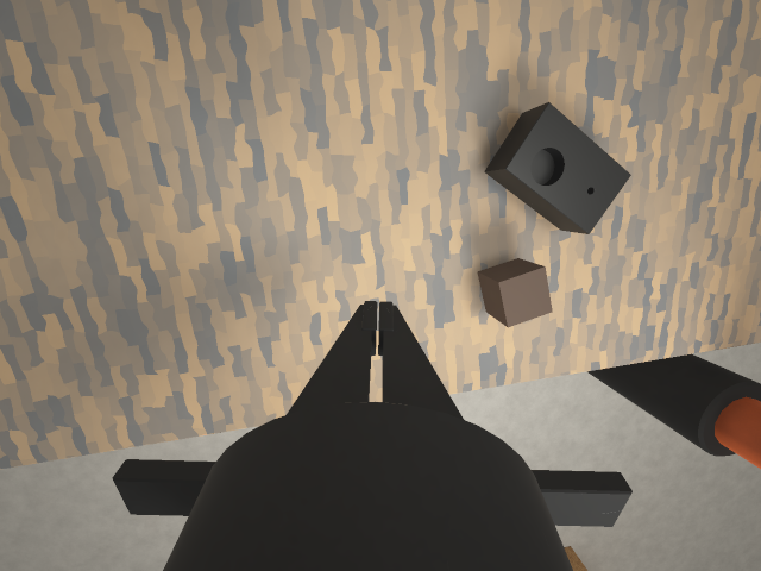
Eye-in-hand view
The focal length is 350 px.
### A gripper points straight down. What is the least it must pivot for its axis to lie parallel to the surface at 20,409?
90 degrees

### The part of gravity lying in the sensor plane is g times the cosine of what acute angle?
73 degrees

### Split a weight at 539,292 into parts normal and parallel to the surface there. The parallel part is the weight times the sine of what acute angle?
0 degrees

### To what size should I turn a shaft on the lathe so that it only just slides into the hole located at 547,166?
2.6 centimeters

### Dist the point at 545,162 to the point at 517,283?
9.3 centimeters

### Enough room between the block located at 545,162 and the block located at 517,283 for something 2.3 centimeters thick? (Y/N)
Y

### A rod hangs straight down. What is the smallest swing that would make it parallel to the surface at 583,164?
90 degrees

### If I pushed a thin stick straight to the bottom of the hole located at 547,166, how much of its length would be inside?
1.2 centimeters

